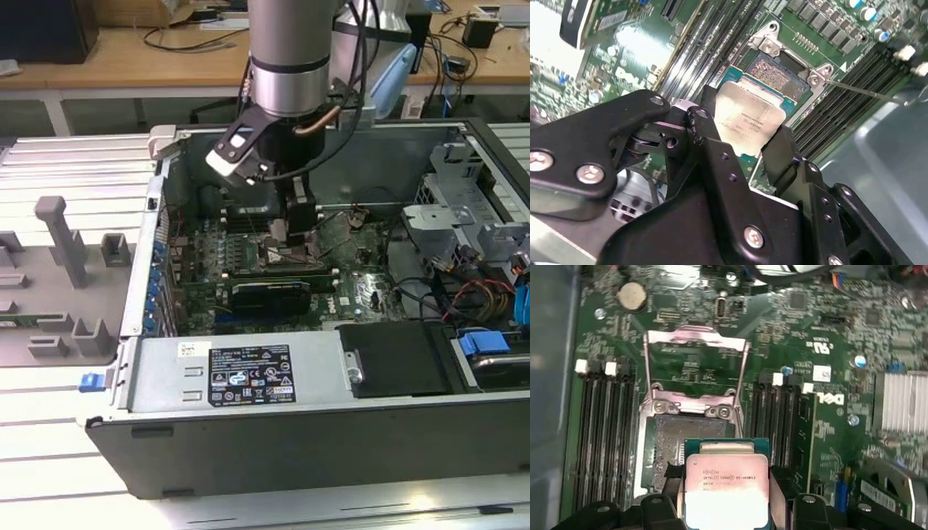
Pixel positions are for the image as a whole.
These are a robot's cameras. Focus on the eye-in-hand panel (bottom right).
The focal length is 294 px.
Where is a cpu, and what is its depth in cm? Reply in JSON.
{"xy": [725, 493], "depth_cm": 15.0}
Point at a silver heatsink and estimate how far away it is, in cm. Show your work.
Pixel: (908, 401)
Endpoints: (911, 431), (914, 375)
Apparent span = √((914 - 911)² + (431 - 375)²) = 56 px
True span ≈ 4.1 cm
Distance = focal length · true span / apparent span = 294 · 4.1 / 56 = 21.5 cm
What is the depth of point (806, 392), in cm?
19.9
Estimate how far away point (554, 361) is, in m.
0.194
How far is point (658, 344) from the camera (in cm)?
21.8
